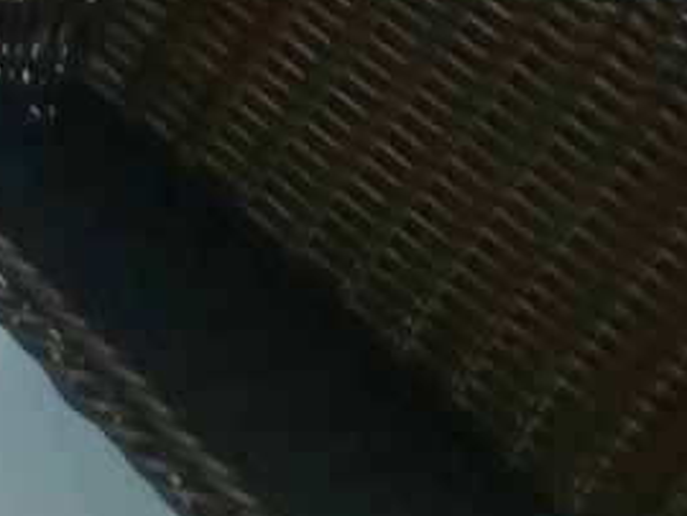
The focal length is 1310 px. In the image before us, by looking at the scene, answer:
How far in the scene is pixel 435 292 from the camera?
382 mm

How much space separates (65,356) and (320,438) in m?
0.070

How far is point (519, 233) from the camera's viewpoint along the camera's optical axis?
0.379 metres

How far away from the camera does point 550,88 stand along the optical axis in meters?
0.387

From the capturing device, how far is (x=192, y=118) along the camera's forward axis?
1.374 ft

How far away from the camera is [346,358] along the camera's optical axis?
383 mm

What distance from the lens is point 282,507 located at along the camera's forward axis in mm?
292

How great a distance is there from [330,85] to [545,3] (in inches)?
2.71

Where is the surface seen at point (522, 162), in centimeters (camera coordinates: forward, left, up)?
(38.5, -5.2, 2.8)

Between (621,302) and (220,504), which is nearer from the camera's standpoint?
(220,504)

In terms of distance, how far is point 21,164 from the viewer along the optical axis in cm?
39.4

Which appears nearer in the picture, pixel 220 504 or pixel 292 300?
pixel 220 504

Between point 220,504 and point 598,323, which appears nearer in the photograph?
point 220,504

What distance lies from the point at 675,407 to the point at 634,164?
0.228ft

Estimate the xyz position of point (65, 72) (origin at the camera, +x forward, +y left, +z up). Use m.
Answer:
(0.434, 0.092, 0.061)

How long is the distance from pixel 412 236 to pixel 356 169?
0.028 metres

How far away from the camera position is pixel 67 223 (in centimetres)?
37.1

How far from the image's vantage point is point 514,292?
375 mm

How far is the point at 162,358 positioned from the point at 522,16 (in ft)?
0.506

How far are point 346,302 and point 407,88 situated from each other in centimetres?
6.9

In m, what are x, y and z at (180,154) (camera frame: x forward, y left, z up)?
(0.417, 0.052, 0.033)
